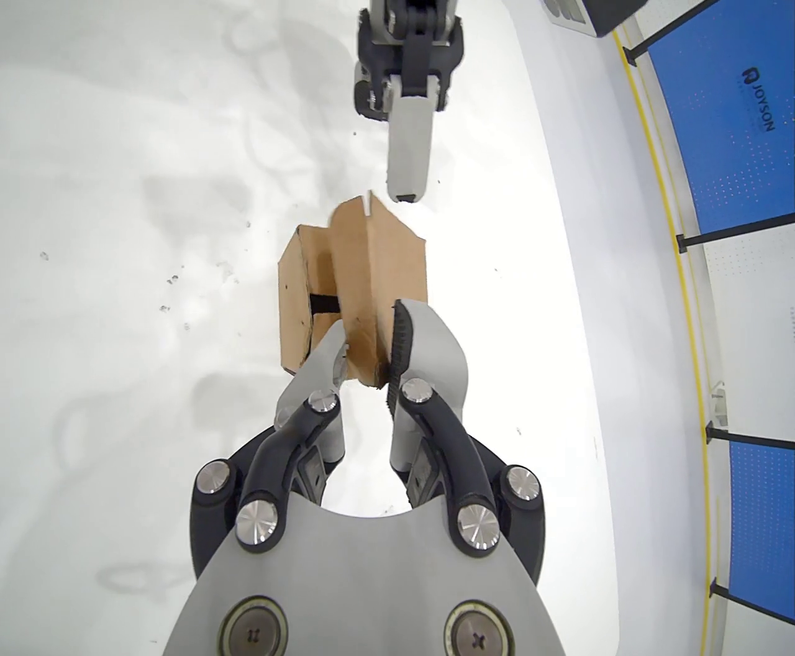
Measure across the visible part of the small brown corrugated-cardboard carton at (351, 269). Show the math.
Real size ≈ 7.6 cm
Endpoints: (350, 200), (355, 377)
Apparent size = sqrt((355 - 350)^2 + (377 - 200)^2) = 177 px
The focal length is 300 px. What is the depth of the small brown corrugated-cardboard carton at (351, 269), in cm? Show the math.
Depth = focal length * real size / apparent size = 300 * 7.6 / 177 = 12.9 cm
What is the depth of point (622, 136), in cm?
167.6
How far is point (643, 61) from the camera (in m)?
1.793
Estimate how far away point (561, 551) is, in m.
0.335
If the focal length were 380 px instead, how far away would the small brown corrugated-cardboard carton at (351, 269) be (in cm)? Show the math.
Depth = focal length * real size / apparent size = 380 * 7.6 / 177 = 16.3 cm
